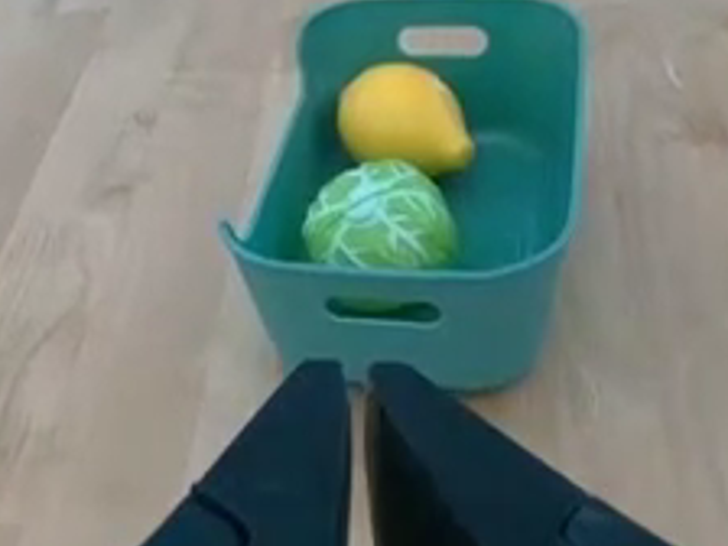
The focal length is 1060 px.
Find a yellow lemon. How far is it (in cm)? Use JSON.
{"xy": [398, 112], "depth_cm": 37.8}
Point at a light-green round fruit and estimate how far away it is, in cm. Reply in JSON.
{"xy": [375, 225], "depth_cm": 32.5}
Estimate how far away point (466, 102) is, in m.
0.409
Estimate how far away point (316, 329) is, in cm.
31.3
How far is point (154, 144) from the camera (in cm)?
45.4
